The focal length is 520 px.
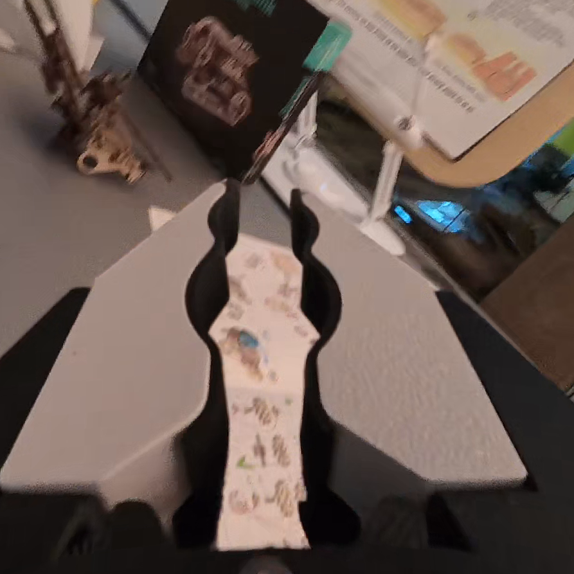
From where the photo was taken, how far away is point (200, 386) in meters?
0.08

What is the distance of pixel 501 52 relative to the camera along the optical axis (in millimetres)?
410

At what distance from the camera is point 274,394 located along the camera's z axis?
1.026 feet

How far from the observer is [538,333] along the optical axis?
264.2 centimetres

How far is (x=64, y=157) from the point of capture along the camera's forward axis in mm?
359

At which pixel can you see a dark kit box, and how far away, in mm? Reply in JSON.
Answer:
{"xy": [237, 67], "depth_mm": 452}

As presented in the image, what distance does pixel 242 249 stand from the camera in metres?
0.41

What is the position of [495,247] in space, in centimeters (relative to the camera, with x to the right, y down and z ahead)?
(129.4, -27.9, 324.5)

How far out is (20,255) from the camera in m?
0.28

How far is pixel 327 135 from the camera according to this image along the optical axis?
3.74 m
